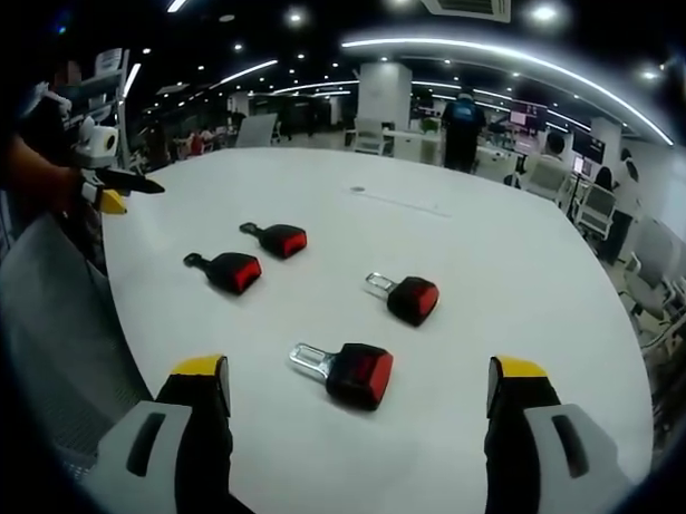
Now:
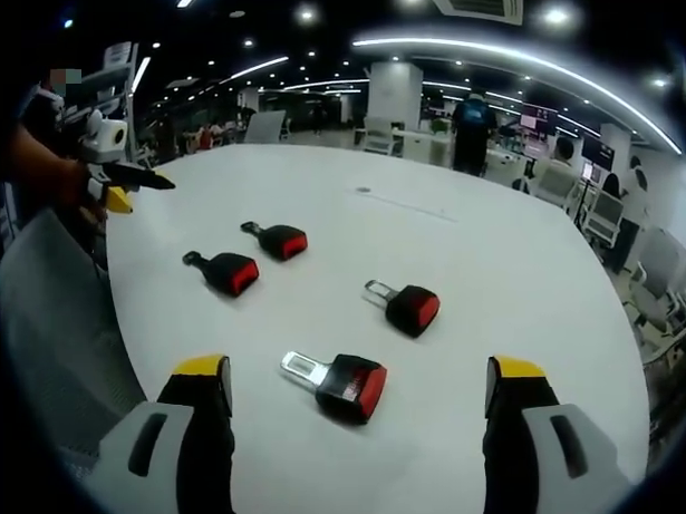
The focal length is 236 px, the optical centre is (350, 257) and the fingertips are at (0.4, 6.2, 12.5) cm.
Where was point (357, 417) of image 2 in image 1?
[367, 403]
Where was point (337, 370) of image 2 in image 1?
[345, 359]
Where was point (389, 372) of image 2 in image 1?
[395, 359]
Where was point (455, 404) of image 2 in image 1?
[460, 389]
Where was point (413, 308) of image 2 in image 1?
[413, 298]
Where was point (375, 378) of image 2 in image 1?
[382, 364]
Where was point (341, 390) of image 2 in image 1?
[350, 378]
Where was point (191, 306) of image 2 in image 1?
[194, 305]
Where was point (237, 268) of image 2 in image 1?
[239, 266]
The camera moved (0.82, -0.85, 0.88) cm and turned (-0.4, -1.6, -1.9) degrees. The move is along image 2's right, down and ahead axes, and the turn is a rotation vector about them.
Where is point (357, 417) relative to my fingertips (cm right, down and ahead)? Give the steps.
Same point in image 1: (367, 403)
Lens distortion: too large to triangulate
Depth by eye ≈ 15.1 cm
Right of the camera ≈ 0.6 cm
Down from the camera ≈ 12.3 cm
From the fingertips = (right, down, depth) - fingertips = (0.6, 12.3, 15.1) - (0.4, 6.2, 12.5) = (0.2, 6.1, 2.6) cm
Is that point where the fingertips would close? no
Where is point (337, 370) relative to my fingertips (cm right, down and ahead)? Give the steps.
Same point in image 1: (345, 359)
Lens distortion: too large to triangulate
Depth by eye ≈ 17.1 cm
Right of the camera ≈ -1.0 cm
Down from the camera ≈ 8.9 cm
From the fingertips = (right, down, depth) - fingertips = (-1.0, 8.9, 17.1) - (0.4, 6.2, 12.5) = (-1.4, 2.7, 4.6) cm
Is that point where the fingertips would close? no
